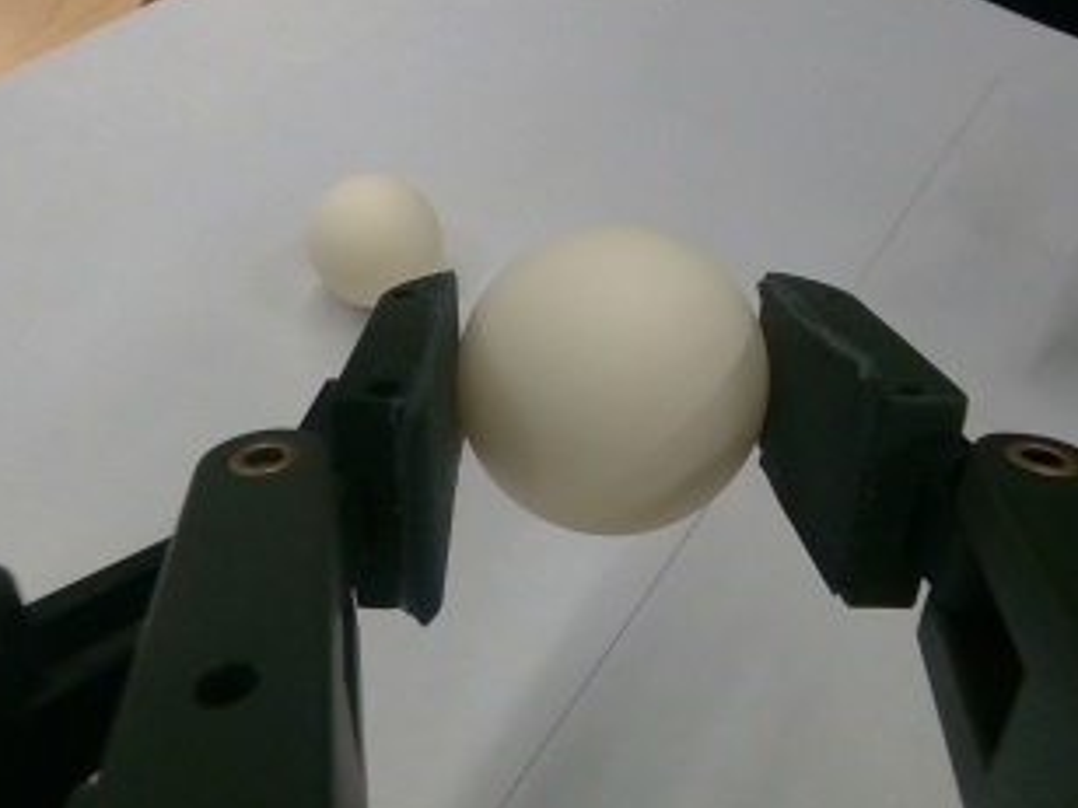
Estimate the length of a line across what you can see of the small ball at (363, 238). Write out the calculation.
True span ≈ 3.8 cm
Endpoints: (316, 265), (430, 202)
Apparent span = √((430 − 316)² + (265 − 202)²) = 130 px
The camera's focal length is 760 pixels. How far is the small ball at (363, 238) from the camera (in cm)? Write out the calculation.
Depth = focal length × true span / apparent span = 760 × 3.8 / 130 = 22.2 cm
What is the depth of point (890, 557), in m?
0.088
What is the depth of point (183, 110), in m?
0.280
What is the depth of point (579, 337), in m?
0.099
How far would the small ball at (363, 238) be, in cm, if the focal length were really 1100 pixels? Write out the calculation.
Depth = focal length × true span / apparent span = 1100 × 3.8 / 130 = 32.2 cm
